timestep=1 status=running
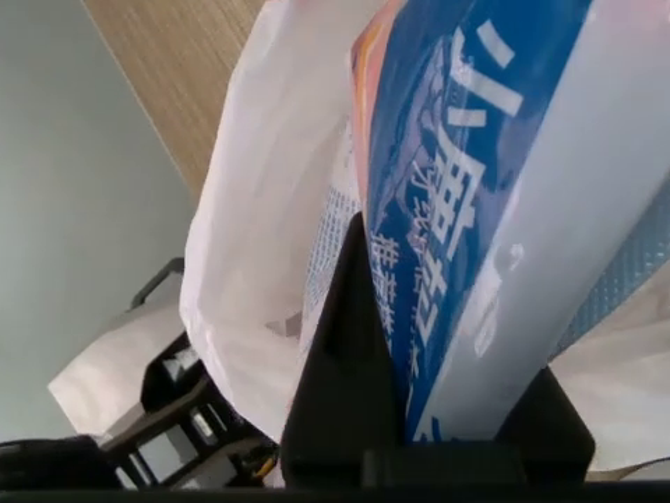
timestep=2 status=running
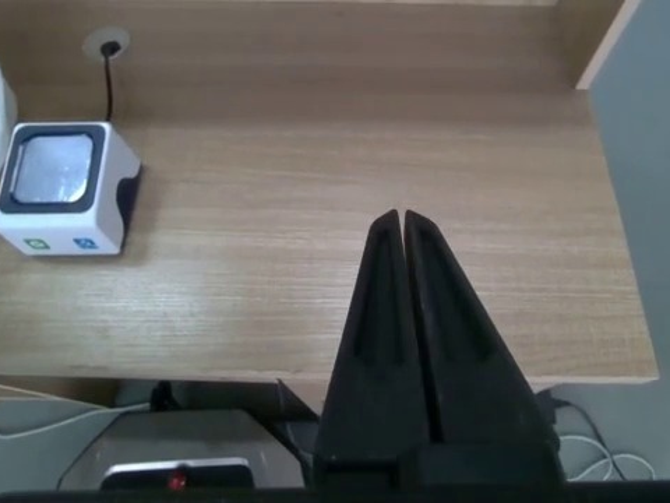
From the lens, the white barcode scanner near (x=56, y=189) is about 42 cm away.
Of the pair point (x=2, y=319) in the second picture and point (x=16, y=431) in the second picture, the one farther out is point (x=16, y=431) in the second picture.
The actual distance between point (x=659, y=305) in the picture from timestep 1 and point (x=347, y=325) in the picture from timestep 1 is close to 16 cm.
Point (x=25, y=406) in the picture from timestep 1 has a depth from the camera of 125 cm.
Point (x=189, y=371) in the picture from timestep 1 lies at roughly 83 cm from the camera.
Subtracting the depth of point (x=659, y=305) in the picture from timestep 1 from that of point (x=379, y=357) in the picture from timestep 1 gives -10 cm.
